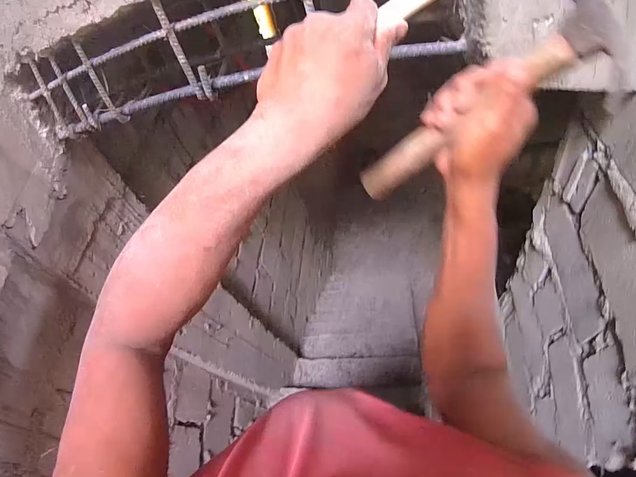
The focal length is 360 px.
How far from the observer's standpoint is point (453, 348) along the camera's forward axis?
0.348m

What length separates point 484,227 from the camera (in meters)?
0.308

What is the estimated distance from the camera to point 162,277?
24.5cm

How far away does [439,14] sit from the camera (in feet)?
1.491

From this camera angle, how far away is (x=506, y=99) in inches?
9.33

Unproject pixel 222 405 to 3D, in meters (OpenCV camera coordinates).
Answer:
(-0.366, 0.639, 1.211)

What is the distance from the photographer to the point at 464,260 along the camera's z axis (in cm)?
32.5

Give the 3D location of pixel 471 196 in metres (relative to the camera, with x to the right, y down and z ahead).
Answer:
(0.137, -0.037, 0.295)

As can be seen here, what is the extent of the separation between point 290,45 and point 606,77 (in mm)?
461

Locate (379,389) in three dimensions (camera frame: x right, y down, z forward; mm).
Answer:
(299, 760, 1649)

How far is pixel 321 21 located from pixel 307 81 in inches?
2.06

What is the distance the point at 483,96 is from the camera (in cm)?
25.7

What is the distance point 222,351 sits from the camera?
117.5 cm

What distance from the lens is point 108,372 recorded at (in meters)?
0.213
